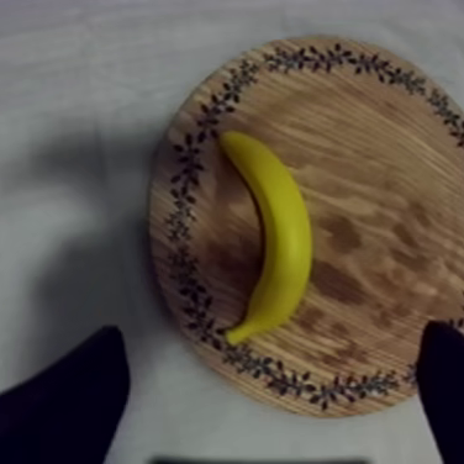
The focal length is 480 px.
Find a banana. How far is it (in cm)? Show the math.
Pixel: (285, 222)
Endpoints: (264, 145), (270, 328)
Size in the image = sqrt((270 - 264)^2 + (328 - 145)^2) = 183 px
True size: about 12.6 cm
Depth = focal length * true size / size in the image = 480 * 12.6 / 183 = 33.0 cm
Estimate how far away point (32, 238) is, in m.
0.294
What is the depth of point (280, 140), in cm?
35.8
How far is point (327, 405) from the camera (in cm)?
34.4
